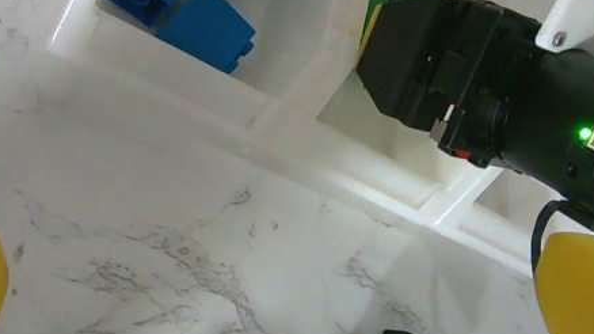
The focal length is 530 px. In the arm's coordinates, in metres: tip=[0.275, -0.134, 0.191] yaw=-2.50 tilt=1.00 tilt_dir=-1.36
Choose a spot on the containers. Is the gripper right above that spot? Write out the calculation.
Containers: pixel (281, 132)
Spot straight below the gripper: (55, 274)
Error right in the picture ≈ 0.093 m
Error up in the picture ≈ 0.071 m
Picture right, in the arm's axes = (cos(yaw), sin(yaw)) = (cos(-2.50), sin(-2.50)) = (-0.801, -0.598)
Picture up, in the arm's axes = (-sin(yaw), cos(yaw)) = (0.598, -0.801)
Move = error right × picture right + error up × picture up = 0.093 × (-0.801, -0.598) + 0.071 × (0.598, -0.801) = (-0.032, -0.112) m
Goal = tip + move = (0.275, -0.134) + (-0.032, -0.112) = (0.243, -0.246) m
Distance to move = √((-0.032)² + (-0.112)²) = 0.116 m
Lined up (within 0.02 m)? 0.116 ≥ 0.02, so no
